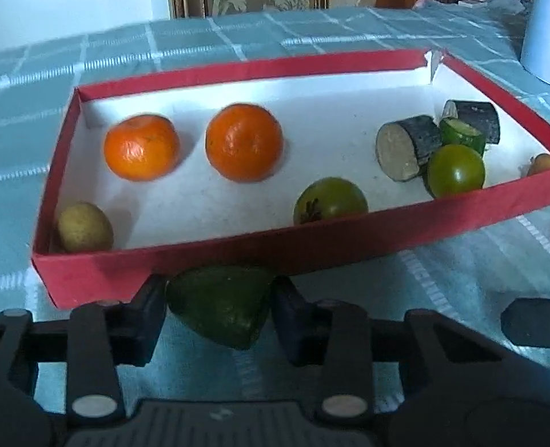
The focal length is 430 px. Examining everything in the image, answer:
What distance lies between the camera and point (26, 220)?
0.703 ft

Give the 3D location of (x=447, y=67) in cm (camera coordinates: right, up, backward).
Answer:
(15.9, 13.4, -34.4)

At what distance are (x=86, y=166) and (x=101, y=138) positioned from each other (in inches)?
1.53

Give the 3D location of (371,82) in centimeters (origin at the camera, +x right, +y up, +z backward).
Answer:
(8.5, 11.8, -34.6)

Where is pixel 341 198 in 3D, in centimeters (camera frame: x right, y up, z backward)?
(2.9, 1.1, -18.6)

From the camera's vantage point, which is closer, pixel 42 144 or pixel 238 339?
pixel 238 339

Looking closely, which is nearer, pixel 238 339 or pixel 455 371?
pixel 455 371

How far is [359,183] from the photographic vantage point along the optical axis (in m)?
0.25

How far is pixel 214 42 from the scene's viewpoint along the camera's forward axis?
1.539ft

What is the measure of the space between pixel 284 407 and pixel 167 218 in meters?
0.17

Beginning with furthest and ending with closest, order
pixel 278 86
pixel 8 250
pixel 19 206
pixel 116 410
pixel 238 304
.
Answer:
pixel 278 86 → pixel 19 206 → pixel 8 250 → pixel 238 304 → pixel 116 410

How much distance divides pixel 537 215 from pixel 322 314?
195 mm

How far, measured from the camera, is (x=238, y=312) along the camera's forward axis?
13.8cm

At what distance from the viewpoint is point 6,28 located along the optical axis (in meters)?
0.64

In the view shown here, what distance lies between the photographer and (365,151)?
275 mm

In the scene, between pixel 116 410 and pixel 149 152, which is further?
pixel 149 152

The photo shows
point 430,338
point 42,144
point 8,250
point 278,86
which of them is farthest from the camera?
point 278,86

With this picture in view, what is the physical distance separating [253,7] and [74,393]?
0.92m

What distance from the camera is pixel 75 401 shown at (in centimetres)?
6.1

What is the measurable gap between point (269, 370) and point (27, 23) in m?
0.82

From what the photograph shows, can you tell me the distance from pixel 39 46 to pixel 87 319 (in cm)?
56.7

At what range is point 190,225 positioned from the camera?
8.40 inches

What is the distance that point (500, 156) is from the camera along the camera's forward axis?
0.28 m
